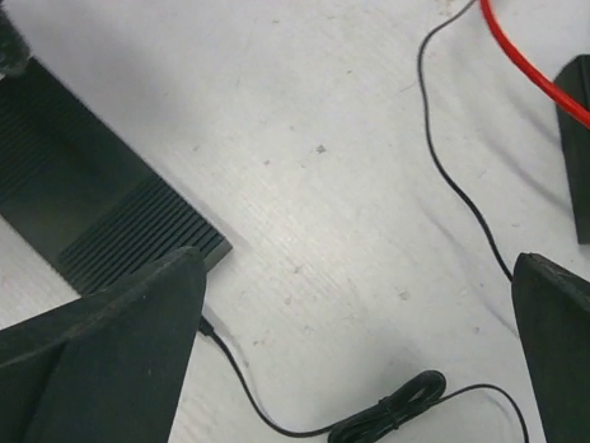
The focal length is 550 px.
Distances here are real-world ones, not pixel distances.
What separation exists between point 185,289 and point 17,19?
269mm

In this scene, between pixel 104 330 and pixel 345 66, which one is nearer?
pixel 104 330

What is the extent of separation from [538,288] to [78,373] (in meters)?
0.094

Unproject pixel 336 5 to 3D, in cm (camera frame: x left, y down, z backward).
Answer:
(-2.6, -13.4, -33.5)

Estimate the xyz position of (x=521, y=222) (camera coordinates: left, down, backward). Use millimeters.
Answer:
(-131, 1, -305)

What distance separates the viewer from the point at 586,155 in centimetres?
28.6

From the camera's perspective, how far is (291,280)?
298 millimetres

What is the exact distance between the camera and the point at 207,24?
33.1cm

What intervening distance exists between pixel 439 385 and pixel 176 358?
0.177 m

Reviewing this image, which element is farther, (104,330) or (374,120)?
(374,120)

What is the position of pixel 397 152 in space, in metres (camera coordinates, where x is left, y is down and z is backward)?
(-0.060, -0.040, -0.314)

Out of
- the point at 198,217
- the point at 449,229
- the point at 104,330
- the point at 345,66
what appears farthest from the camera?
the point at 345,66

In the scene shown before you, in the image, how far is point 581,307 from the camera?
0.316ft

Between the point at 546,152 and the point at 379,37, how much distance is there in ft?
0.404

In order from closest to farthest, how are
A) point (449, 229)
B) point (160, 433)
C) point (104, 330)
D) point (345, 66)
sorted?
point (104, 330), point (160, 433), point (449, 229), point (345, 66)

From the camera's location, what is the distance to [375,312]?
0.294m

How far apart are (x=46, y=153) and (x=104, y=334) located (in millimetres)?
215

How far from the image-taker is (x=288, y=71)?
32.5cm

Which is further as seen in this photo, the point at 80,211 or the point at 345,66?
the point at 345,66

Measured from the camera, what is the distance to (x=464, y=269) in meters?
0.299

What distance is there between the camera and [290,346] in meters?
0.291

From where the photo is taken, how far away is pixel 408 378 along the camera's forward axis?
28.7 cm

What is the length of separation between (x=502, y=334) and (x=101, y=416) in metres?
0.244
